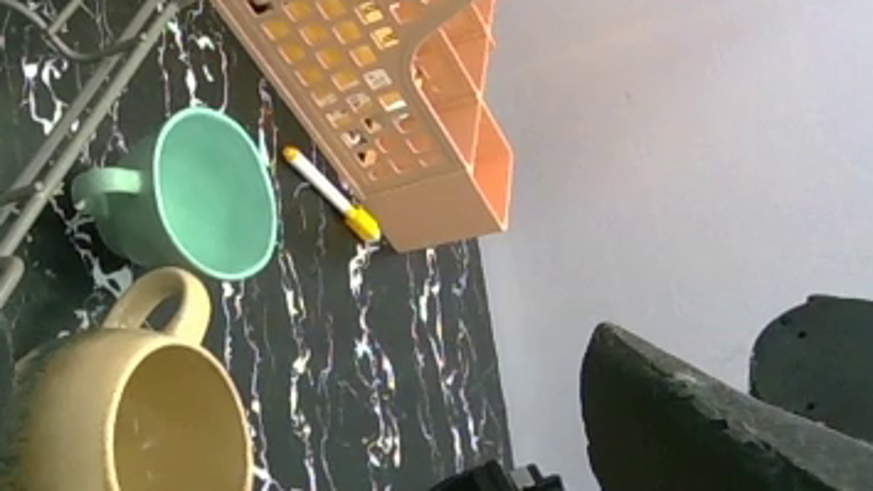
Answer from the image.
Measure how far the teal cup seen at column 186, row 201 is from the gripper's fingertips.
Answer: approx. 0.369m
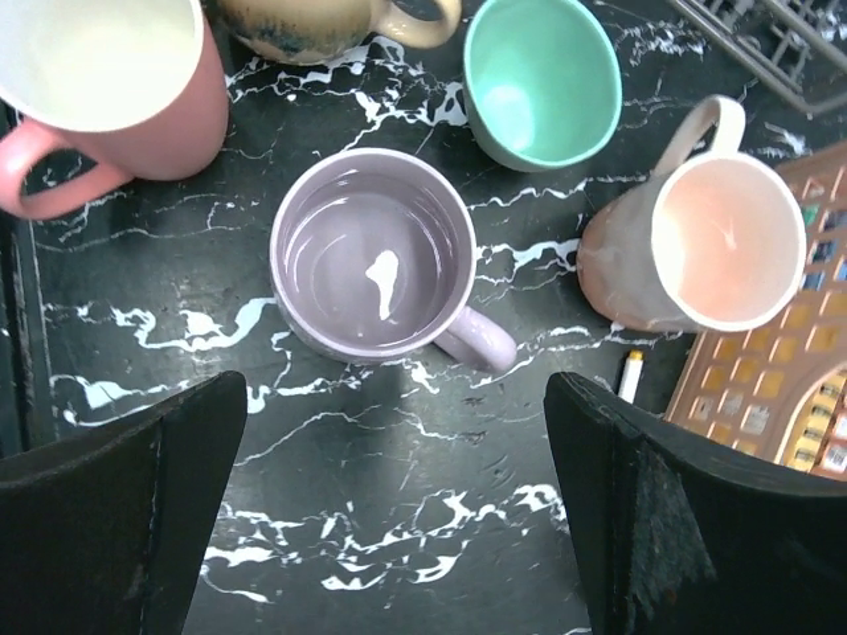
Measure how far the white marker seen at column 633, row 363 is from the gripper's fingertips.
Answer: approx. 0.227m
